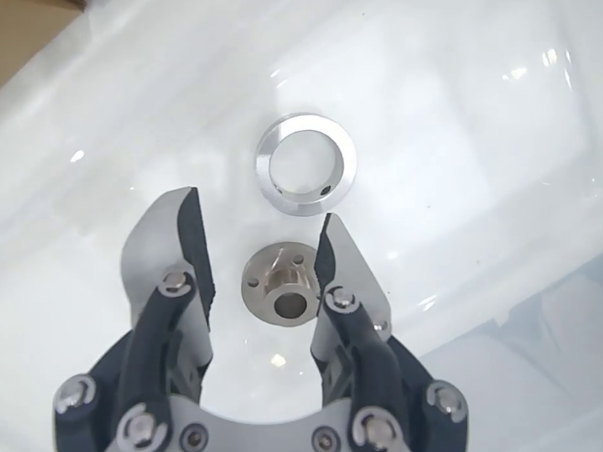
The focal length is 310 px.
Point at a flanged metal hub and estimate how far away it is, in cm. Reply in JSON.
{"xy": [281, 293], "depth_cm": 16.8}
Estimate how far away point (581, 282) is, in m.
0.196
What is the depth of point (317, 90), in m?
0.151
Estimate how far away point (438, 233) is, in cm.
18.1
